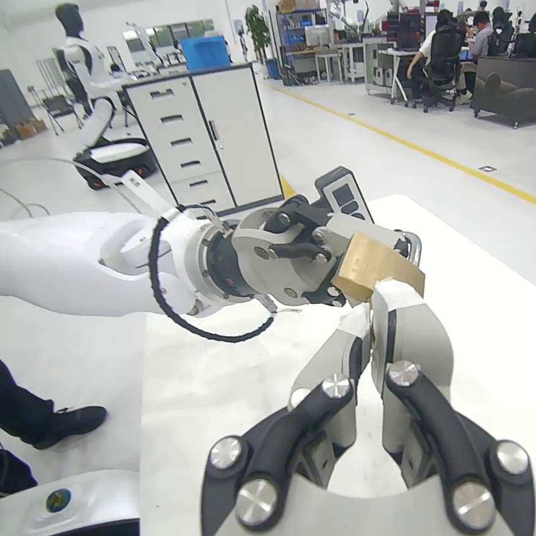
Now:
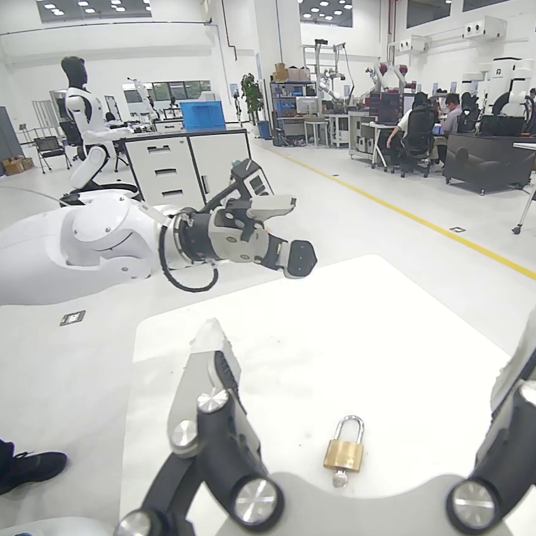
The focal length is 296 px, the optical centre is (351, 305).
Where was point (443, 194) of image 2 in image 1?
[471, 129]
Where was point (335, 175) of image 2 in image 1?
[351, 114]
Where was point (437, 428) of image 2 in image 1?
[480, 387]
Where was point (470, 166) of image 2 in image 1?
[502, 94]
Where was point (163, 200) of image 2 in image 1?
[173, 151]
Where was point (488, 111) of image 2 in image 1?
[524, 29]
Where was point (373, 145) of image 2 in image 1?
[391, 77]
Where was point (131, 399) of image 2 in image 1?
[147, 358]
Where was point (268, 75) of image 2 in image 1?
[274, 5]
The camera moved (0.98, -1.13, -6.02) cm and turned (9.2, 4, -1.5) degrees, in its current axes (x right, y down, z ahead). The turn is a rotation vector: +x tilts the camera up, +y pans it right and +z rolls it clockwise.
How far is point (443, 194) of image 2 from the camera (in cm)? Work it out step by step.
Same point in image 1: (471, 129)
Lens distortion: too large to triangulate
Depth ≈ 416.2 cm
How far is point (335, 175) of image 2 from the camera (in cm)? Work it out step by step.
Same point in image 1: (351, 114)
Lens distortion: too large to triangulate
Depth ≈ 497.8 cm
